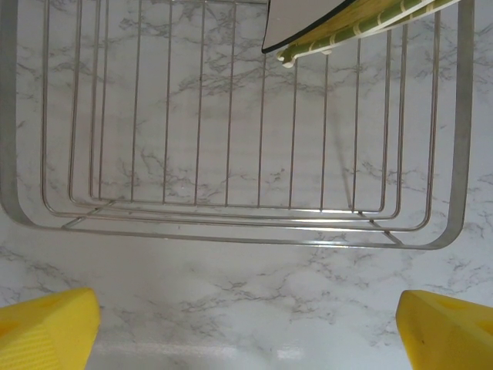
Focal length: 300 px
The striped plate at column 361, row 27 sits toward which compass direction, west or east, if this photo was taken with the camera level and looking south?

West.

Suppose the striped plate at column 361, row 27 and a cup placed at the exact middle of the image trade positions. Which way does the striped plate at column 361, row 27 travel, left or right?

Left.

